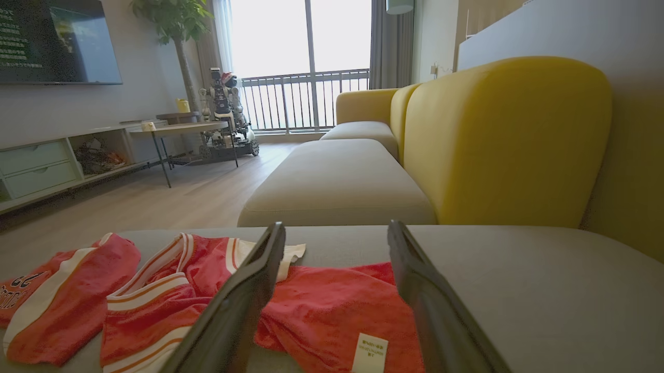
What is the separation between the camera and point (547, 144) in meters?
0.52

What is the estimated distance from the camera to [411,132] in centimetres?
130.7

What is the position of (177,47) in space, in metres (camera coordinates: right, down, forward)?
(-1.818, -1.887, 2.926)

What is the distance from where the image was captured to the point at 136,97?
262.2 cm

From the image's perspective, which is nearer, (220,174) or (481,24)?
(481,24)

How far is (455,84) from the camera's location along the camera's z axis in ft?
2.19

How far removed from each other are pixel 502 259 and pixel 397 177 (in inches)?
20.25

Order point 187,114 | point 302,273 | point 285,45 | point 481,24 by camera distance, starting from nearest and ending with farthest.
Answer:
point 302,273 → point 481,24 → point 187,114 → point 285,45

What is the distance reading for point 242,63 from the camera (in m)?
3.78

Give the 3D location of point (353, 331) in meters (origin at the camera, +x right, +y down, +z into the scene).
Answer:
(0.018, 0.108, 0.223)

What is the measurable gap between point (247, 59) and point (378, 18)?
1939 mm

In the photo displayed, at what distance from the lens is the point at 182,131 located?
2133mm

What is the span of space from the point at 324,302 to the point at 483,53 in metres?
1.47

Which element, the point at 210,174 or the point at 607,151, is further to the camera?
the point at 210,174

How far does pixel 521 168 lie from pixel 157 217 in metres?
1.80

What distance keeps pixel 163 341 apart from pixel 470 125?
0.65 m

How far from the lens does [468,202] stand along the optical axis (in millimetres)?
612

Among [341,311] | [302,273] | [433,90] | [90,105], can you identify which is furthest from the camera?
[90,105]

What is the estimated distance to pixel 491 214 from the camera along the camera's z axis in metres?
0.60

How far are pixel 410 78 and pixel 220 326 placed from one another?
3.76 m

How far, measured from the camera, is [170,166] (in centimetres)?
267.1

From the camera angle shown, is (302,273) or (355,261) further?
(355,261)

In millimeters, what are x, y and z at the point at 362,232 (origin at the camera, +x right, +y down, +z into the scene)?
(54, 44, 453)
